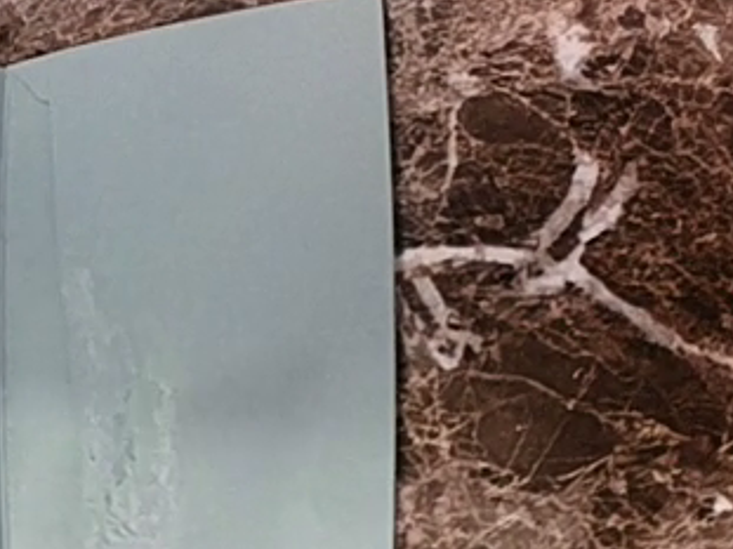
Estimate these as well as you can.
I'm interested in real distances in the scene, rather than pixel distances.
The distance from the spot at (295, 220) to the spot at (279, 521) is seven centimetres.
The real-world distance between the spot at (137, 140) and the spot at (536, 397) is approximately eleven centimetres.
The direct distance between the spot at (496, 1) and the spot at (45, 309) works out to thirteen centimetres.
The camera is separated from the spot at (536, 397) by sixteen centimetres.
